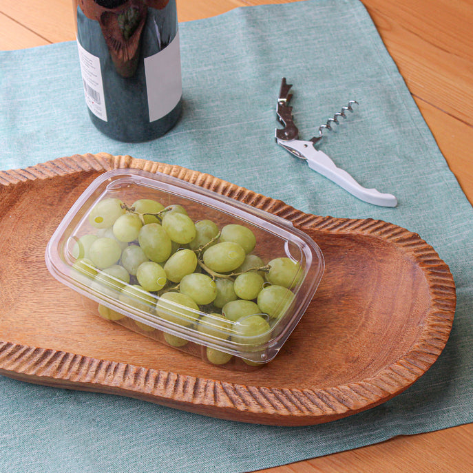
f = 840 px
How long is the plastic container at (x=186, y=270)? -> 0.16 m
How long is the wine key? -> 0.12 m
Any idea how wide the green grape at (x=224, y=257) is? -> 0.02 m
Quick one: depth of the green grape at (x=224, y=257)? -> 0.53 m
